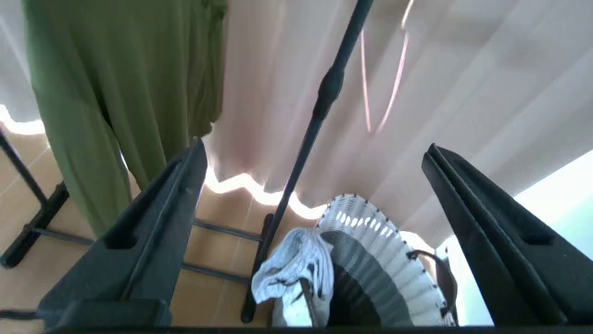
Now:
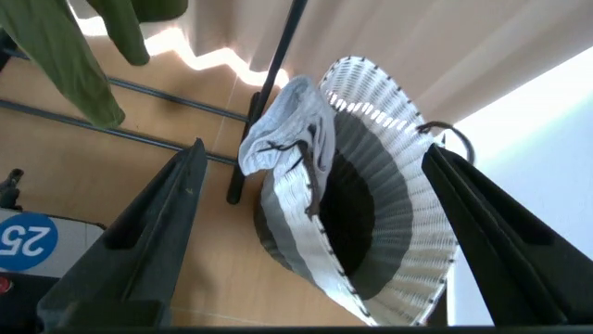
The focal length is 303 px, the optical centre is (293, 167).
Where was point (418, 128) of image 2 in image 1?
[407, 254]
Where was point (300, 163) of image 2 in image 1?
[302, 296]
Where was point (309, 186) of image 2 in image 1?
[310, 317]
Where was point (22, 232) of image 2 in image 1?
out of view
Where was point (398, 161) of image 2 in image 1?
[397, 282]
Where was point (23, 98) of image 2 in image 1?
[75, 228]
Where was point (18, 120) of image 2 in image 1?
[68, 247]
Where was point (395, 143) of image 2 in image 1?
[391, 265]
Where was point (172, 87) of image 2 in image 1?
[197, 212]
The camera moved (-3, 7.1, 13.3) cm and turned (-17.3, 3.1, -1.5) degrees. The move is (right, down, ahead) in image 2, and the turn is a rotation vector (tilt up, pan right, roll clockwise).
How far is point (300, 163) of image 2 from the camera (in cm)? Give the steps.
Match in image 1: (302, 296)
Lens distortion: small
Corrected for the turn = (302, 296) rotated by (17.3, -3.1, 1.5) degrees = (283, 198)
Shift in y = 198 − 163 = 35 px
Pixels from centre = 198 − 167 = 31 px
Depth = (focal length × move down − pixels from centre × move ahead) / shift = (303 × 7.1 − 31 × 13.3) / 35 = (2151.3 − 412.3) / 35 = 1739 / 35 = 49.7 cm
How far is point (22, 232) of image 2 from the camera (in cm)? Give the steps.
Match in image 1: out of view, so can't triangulate
Depth ≈ 54.5 cm
